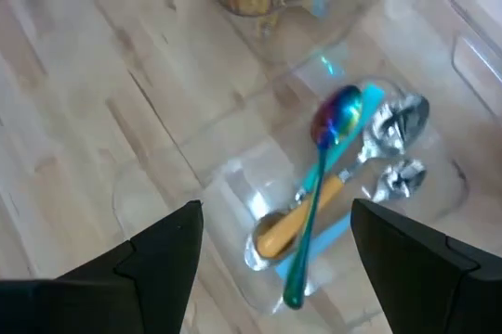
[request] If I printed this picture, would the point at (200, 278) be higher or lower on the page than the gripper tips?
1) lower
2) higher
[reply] 1
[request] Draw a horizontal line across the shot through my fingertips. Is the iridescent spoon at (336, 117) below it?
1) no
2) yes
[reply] 1
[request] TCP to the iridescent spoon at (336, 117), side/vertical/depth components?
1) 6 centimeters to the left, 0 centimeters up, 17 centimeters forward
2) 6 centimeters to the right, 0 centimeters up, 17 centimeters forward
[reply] 2
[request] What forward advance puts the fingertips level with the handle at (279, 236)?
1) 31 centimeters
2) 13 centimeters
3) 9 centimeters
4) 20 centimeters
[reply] 2
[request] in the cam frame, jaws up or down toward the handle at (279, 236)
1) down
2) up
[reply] 1
